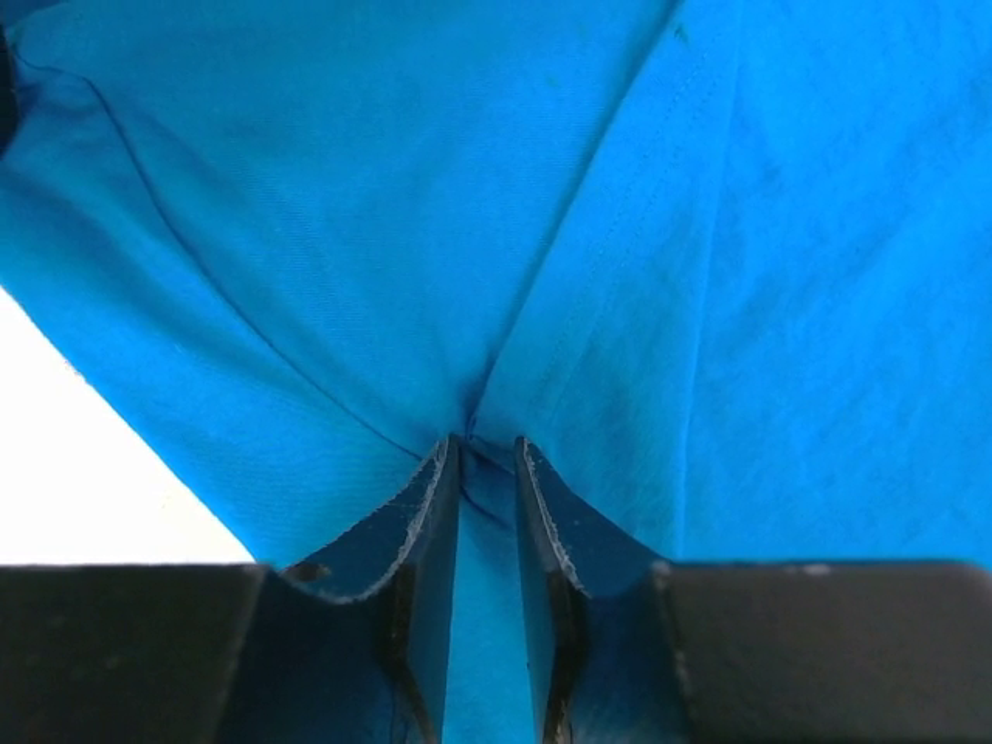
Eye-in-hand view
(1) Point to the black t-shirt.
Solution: No black t-shirt visible
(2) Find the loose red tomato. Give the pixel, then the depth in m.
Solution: Loose red tomato not found
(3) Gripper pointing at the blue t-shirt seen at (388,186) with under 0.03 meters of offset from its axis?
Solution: Nope
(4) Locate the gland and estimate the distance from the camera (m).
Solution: No gland in this image
